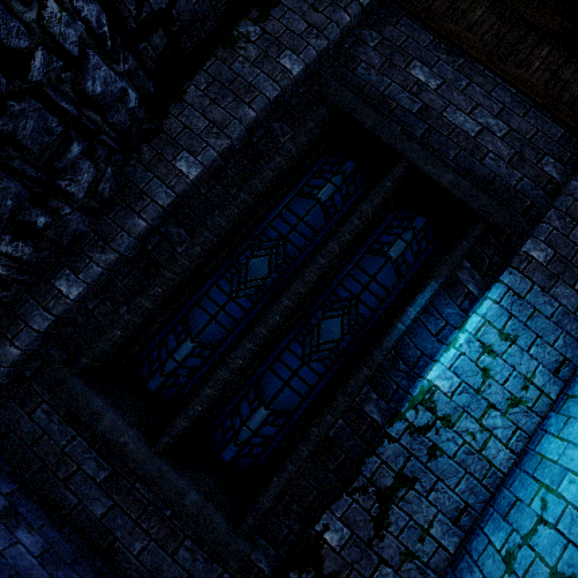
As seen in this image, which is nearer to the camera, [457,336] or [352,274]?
[457,336]

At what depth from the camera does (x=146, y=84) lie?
4.18 meters

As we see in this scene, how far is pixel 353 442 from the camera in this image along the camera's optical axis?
13.1 ft

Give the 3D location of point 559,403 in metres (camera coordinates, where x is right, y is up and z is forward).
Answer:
(2.43, -1.02, 3.71)

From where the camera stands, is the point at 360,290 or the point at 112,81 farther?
the point at 360,290

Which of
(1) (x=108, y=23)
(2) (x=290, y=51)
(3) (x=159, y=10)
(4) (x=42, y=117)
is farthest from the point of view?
(2) (x=290, y=51)

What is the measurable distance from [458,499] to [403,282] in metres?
1.99

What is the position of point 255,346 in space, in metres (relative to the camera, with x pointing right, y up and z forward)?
(-0.28, -0.51, 4.17)

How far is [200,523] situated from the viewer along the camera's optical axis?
3.94 metres

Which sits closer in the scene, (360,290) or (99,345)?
(99,345)

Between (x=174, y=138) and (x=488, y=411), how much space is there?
150 inches

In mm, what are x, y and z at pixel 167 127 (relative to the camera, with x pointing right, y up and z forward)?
(-1163, 1594, 4246)

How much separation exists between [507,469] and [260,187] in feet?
11.1

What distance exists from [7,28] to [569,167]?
4.81 m

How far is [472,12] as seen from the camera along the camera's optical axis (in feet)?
14.3

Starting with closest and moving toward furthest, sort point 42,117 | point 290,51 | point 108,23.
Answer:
point 42,117 → point 108,23 → point 290,51

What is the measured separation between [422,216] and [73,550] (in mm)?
4275

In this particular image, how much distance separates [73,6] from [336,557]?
15.0ft

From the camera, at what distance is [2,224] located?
3666 mm

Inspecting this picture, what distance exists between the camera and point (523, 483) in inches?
137

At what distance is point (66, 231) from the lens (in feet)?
13.2

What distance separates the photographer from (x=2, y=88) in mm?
2866

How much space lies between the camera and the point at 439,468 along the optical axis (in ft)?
11.9
